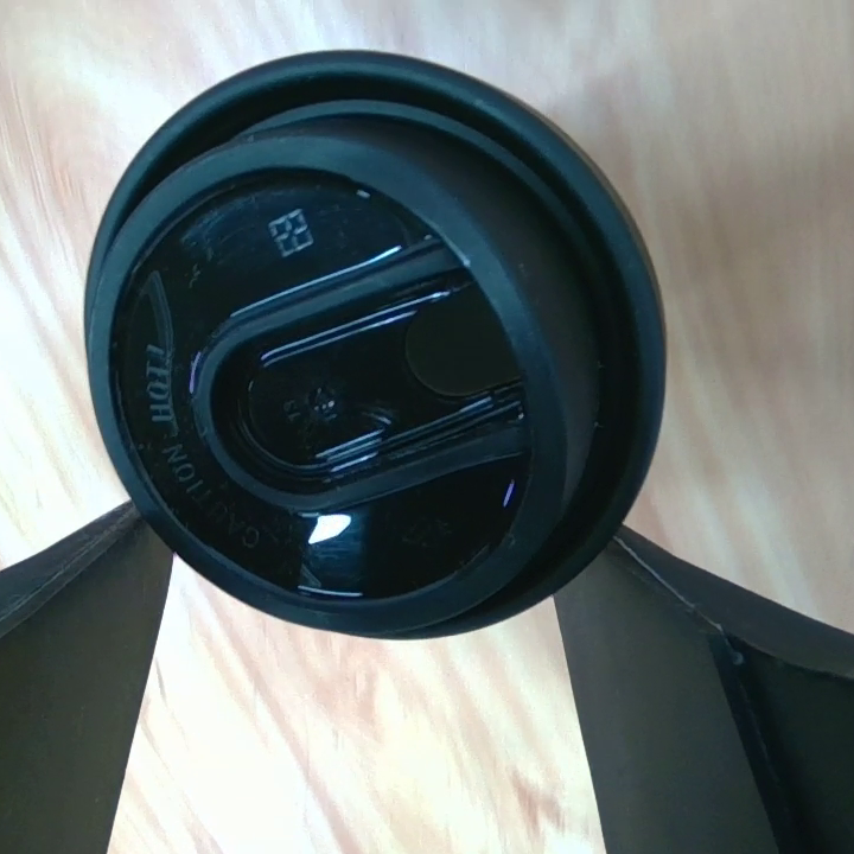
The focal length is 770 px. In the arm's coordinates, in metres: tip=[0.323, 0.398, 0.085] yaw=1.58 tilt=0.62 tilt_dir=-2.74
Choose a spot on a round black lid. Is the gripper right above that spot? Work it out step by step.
Round black lid: pixel (368, 338)
Going straight down, the gripper lands at: (356, 512)
Offset right in the picture: about 0.013 m
Offset up in the picture: about 0.042 m
Picture right, in the arm's axes = (cos(yaw), sin(yaw)) = (cos(1.58), sin(1.58)) = (-0.009, 1.000)
Picture up, in the arm's axes = (-sin(yaw), cos(yaw)) = (-1.000, -0.009)
Move = offset right * picture right + offset up * picture up = 0.013 * (-0.009, 1.000) + 0.042 * (-1.000, -0.009) = (-0.042, 0.013) m
Target = tip + move = (0.323, 0.398) + (-0.042, 0.013) = (0.281, 0.411) m
Distance to move = sqrt((-0.042)^2 + 0.013^2) = 0.044 m
Lined up (within 0.02 m)? 0.044 >= 0.02, so no
